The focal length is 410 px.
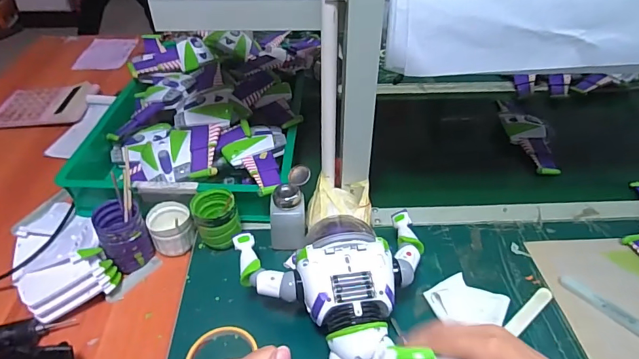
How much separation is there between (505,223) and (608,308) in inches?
7.21

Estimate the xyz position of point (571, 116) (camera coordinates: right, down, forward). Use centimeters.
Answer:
(62.8, -15.7, 101.8)

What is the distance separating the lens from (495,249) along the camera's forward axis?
646mm

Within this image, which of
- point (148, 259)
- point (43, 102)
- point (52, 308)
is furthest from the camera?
point (43, 102)

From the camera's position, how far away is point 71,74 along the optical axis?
1061 millimetres

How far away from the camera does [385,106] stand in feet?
5.576

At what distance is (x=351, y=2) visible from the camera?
17.75 inches

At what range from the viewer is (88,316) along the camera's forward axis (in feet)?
1.838

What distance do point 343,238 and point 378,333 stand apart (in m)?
0.120

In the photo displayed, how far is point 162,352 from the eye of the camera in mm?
526

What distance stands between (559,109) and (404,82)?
0.401 m

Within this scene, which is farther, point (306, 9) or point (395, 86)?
point (395, 86)

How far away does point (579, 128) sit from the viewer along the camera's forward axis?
1.006 m

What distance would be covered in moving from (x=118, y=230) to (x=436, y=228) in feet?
1.579

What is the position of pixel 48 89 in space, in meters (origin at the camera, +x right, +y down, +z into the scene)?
(-0.650, -0.216, 0.980)

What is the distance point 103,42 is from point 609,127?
134.6 centimetres

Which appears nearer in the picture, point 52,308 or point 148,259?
point 52,308

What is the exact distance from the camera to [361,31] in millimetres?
469

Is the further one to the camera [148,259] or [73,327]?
[148,259]

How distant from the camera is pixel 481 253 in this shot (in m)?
0.640

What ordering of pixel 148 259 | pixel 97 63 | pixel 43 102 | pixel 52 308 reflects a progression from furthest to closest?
pixel 97 63, pixel 43 102, pixel 148 259, pixel 52 308

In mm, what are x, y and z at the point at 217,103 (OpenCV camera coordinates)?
(-178, -131, 710)

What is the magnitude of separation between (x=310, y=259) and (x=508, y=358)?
25.4 centimetres
